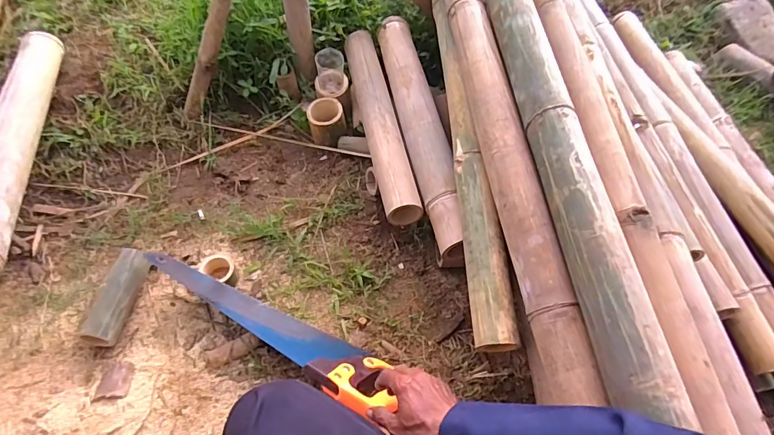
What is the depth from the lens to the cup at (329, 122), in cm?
99.5
